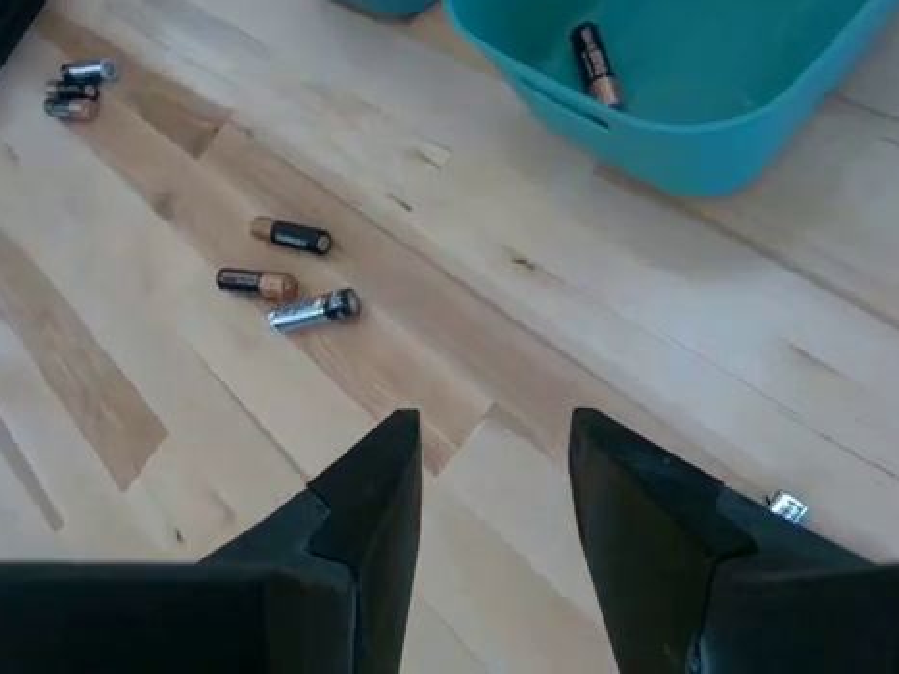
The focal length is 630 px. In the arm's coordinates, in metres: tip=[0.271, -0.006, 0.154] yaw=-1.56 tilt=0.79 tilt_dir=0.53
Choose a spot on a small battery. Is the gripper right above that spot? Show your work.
Small battery: at (272, 285)
Where the gripper would land: (644, 493)
Offset right in the image ≈ -0.178 m
Offset up in the image ≈ 0.112 m
Image right, in the arm's axes = (cos(yaw), sin(yaw)) = (cos(-1.56), sin(-1.56)) = (0.011, -1.000)
Image up, in the arm's axes = (-sin(yaw), cos(yaw)) = (1.000, 0.011)
Move = offset right * image right + offset up * image up = -0.178 * (0.011, -1.000) + 0.112 * (1.000, 0.011) = (0.110, 0.179) m
Goal = tip + move = (0.271, -0.006) + (0.110, 0.179) = (0.381, 0.173) m
Distance to move = sqrt(0.110^2 + 0.179^2) = 0.210 m
Lined up (within 0.02 m)? 0.210 >= 0.02, so no
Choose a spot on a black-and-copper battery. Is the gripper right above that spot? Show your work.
Black-and-copper battery: at (289, 233)
Where the gripper would land: (644, 493)
Offset right in the image ≈ -0.168 m
Offset up in the image ≈ 0.140 m
Image right, in the arm's axes = (cos(yaw), sin(yaw)) = (cos(-1.56), sin(-1.56)) = (0.011, -1.000)
Image up, in the arm's axes = (-sin(yaw), cos(yaw)) = (1.000, 0.011)
Move = offset right * image right + offset up * image up = -0.168 * (0.011, -1.000) + 0.140 * (1.000, 0.011) = (0.138, 0.170) m
Goal = tip + move = (0.271, -0.006) + (0.138, 0.170) = (0.409, 0.164) m
Distance to move = sqrt(0.138^2 + 0.170^2) = 0.219 m
Lined up (within 0.02 m)? 0.219 >= 0.02, so no
